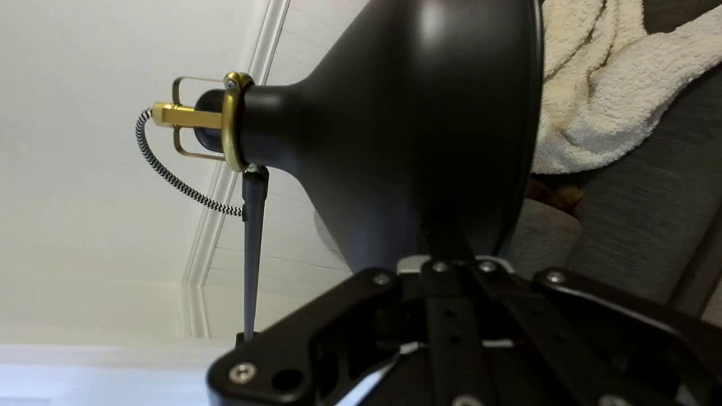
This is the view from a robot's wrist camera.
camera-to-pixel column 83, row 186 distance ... 53.6 inches.
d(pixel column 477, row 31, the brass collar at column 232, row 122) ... 4.9 inches.
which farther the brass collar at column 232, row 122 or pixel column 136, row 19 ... Pixel column 136, row 19.
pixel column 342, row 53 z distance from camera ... 7.6 inches.
